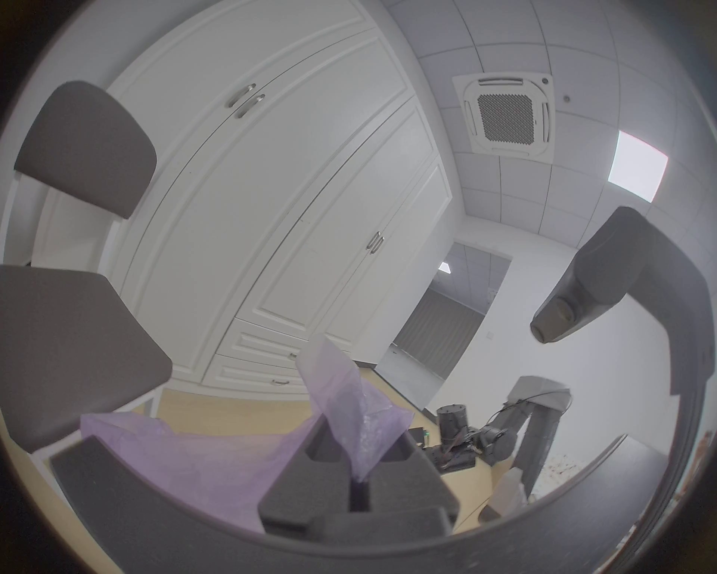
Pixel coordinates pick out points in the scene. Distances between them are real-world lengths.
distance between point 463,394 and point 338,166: 2.58 m.
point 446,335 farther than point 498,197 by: 3.44 m.
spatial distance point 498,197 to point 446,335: 4.42 m.
